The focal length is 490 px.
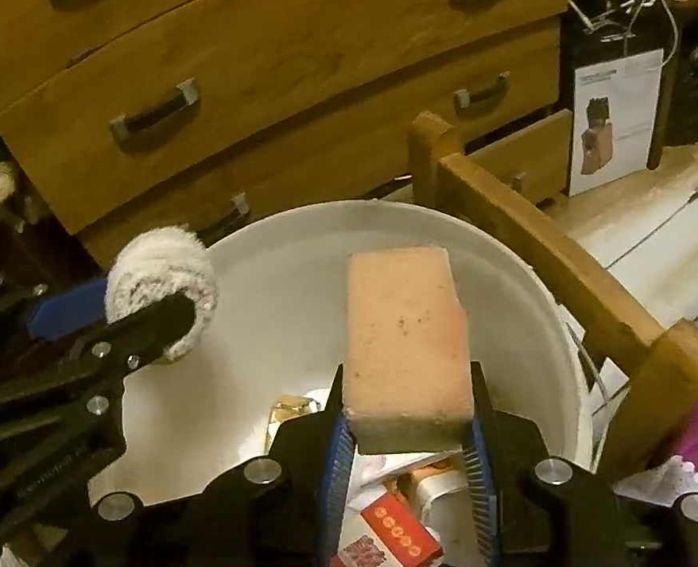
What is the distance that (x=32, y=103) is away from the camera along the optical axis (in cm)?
40.5

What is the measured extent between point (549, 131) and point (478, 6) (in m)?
0.29

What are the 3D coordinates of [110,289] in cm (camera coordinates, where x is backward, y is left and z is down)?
(-17.2, 9.2, 0.3)

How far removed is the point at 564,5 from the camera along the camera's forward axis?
596 mm

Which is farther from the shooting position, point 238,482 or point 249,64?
point 249,64

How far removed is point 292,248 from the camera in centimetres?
29.1

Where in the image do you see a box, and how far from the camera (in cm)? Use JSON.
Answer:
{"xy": [614, 124], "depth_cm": 79.0}

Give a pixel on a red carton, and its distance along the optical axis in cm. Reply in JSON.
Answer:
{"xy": [376, 545], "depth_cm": 27.6}

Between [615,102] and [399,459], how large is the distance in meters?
0.77

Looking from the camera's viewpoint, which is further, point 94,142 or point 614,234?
point 614,234

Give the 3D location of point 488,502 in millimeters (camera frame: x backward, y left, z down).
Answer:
(-74, -22, 37)

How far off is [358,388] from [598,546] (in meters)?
0.06

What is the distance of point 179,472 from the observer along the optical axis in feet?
0.92

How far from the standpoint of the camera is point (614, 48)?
2.216 feet

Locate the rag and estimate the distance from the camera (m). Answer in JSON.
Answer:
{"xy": [162, 272], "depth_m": 0.173}

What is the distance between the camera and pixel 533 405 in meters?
0.23

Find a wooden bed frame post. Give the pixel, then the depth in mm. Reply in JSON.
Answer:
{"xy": [569, 293], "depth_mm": 234}

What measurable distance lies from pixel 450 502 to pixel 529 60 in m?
0.64

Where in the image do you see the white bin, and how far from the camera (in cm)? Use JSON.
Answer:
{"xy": [513, 285], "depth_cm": 23.1}

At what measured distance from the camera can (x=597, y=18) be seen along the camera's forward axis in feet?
2.16

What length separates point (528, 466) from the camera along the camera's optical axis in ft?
0.26

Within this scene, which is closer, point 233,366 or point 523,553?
point 523,553

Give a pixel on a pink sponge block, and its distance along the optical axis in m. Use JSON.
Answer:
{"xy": [405, 339], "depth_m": 0.106}
